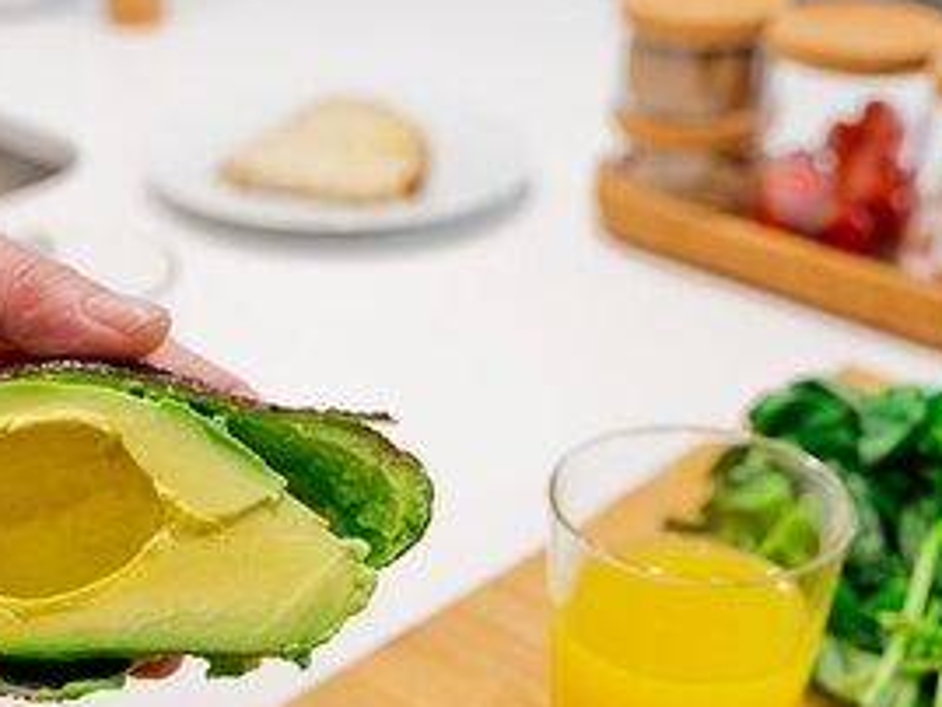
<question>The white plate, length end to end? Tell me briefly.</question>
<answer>Roughly 0.7 ft at its longest.</answer>
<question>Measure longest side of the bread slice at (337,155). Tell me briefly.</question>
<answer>0.3 ft, roughly.</answer>
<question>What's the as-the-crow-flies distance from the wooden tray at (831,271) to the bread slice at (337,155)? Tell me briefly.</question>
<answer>Around 0.9 ft, point to point.</answer>
